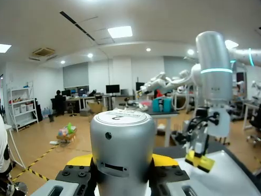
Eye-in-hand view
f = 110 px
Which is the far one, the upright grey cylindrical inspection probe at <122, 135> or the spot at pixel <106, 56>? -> the spot at pixel <106, 56>
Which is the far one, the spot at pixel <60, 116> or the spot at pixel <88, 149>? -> the spot at pixel <60, 116>
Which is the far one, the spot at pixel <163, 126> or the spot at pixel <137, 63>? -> the spot at pixel <137, 63>
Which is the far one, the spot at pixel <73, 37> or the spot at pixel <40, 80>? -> the spot at pixel <40, 80>
